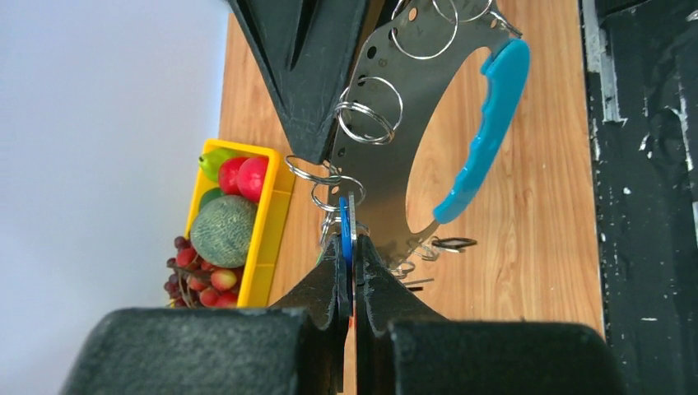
Operator: Estimate depth: the spot at 314,137. (in inches)
Robot: 5.4 in
Operator: What's the length of the vector from the spot at 528,301 to the spot at 229,25 (inches)?
Robot: 34.1 in
Operator: Is the spot at 428,336 less than 2.7 in away from where the picture was taken? True or false?
Robot: true
Operator: Is the spot at 197,248 more remote from the camera than the spot at 528,301? True or false?
Robot: true
Operator: Which is at less depth: the spot at 593,192 or the spot at 229,25?
Robot: the spot at 593,192
Operator: I need the actual distance from the spot at 593,192 to the spot at 314,137, not the on-screen one. (in inches)
Robot: 11.7 in
Operator: How far apart, point to point, are the spot at 197,248 and the spot at 428,336 (inches)?
Robot: 23.3 in
Operator: What's the camera's distance to the spot at 521,151 (inches)?
Robot: 14.5 in
